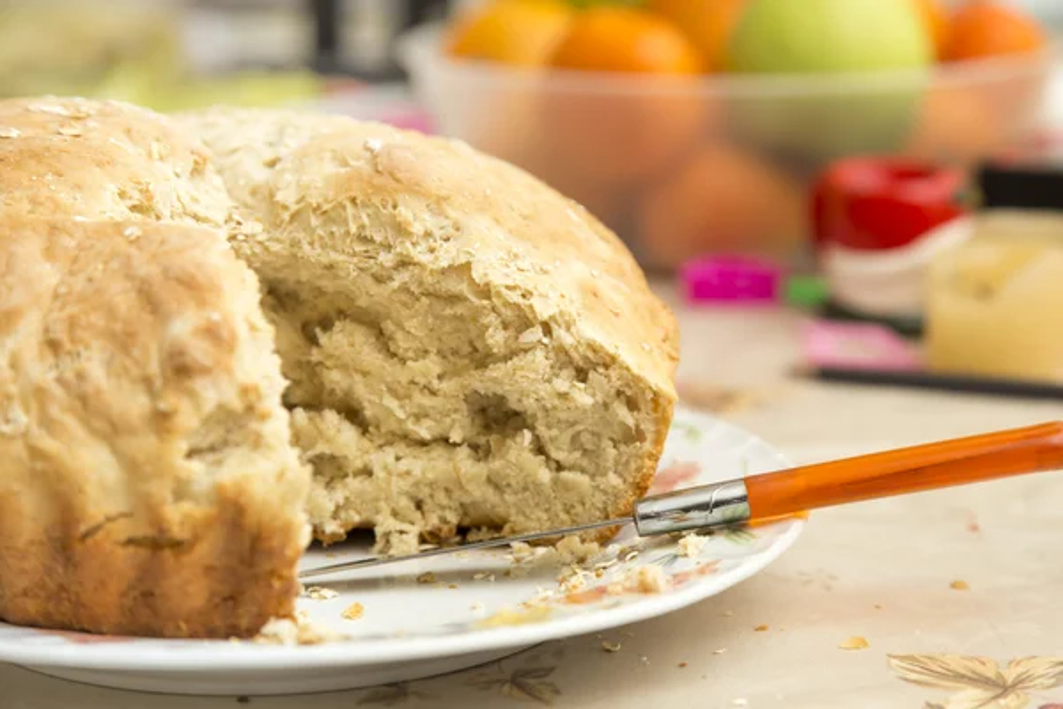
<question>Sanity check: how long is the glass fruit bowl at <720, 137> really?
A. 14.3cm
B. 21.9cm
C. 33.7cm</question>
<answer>B</answer>
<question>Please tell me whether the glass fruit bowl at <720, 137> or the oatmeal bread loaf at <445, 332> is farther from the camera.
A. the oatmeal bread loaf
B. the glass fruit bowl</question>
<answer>B</answer>
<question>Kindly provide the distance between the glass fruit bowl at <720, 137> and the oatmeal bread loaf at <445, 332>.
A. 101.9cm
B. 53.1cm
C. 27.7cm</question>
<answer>C</answer>
